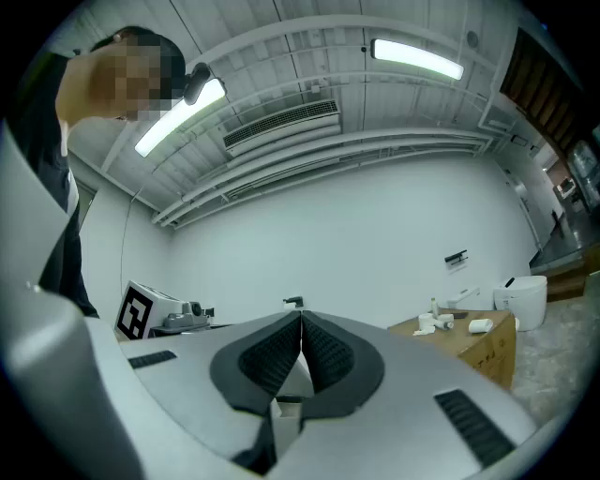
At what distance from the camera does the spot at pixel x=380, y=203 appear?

1461mm

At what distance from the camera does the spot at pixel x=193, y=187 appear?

1784mm

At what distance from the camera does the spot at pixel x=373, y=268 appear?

1252mm

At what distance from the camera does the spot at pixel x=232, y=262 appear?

1618mm

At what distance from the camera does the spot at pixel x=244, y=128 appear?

1178mm

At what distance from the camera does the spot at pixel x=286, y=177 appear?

1807mm

